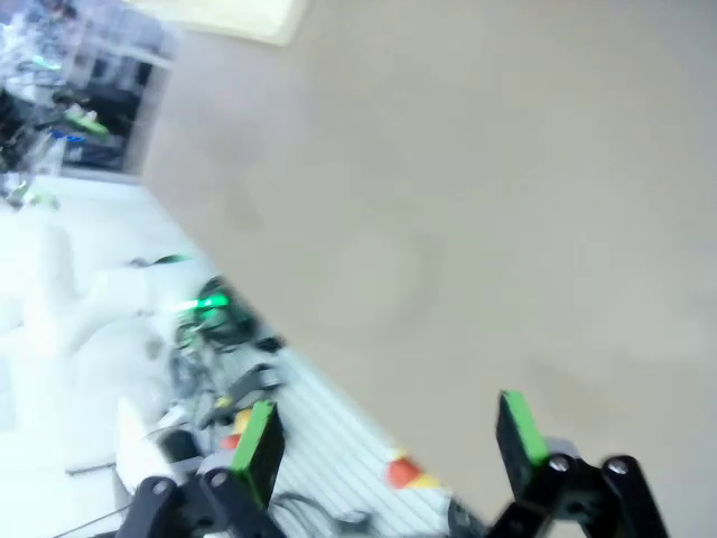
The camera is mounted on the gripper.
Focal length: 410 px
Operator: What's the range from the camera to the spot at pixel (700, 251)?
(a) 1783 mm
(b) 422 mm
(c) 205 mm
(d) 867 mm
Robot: c
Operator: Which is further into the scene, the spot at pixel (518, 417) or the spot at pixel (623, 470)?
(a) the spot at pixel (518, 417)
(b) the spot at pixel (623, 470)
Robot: a
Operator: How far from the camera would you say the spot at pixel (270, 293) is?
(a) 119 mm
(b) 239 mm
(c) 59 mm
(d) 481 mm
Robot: d
